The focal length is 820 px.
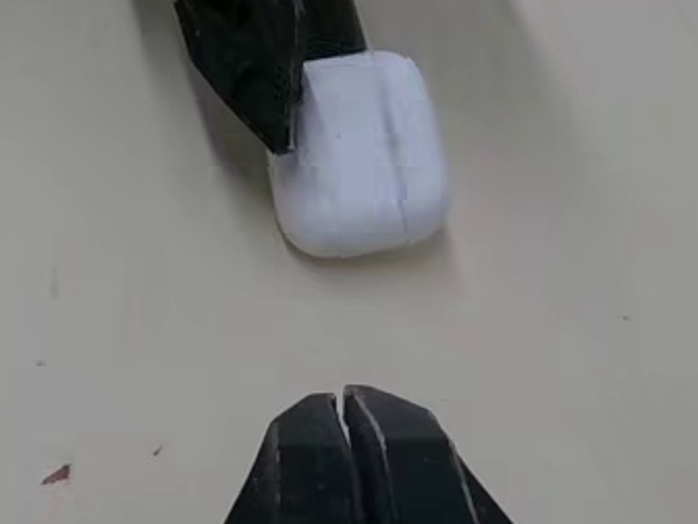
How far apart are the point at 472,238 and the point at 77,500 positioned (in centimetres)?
12.2

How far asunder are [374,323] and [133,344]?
0.194 ft

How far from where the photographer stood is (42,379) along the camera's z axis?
0.578 ft

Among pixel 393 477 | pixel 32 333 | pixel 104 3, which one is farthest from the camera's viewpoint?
pixel 104 3

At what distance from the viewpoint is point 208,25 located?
195 millimetres

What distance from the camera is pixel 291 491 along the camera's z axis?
0.071 m

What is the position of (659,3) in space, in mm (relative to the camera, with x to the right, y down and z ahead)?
(106, -88, 295)

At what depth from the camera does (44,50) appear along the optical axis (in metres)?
0.226

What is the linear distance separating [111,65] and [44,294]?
0.075 m

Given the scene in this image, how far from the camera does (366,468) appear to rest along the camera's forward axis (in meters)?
0.076

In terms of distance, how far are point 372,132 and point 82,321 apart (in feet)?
0.281

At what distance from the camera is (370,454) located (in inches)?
3.00

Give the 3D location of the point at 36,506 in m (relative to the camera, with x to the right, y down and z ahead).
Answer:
(-0.065, 0.051, 0.161)

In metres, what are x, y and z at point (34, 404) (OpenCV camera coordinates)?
(-0.070, 0.031, 0.173)

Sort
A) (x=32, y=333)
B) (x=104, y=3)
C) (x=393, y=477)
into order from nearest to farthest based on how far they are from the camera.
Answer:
(x=393, y=477), (x=32, y=333), (x=104, y=3)

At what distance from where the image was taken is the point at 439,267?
216mm

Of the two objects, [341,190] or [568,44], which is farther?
[568,44]

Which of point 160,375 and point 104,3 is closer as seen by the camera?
point 160,375

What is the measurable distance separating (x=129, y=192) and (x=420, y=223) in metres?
0.075

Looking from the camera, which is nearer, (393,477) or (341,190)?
(393,477)

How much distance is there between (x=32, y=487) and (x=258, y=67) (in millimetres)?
107

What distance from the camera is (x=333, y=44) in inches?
8.68

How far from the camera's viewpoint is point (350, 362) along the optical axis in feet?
0.642
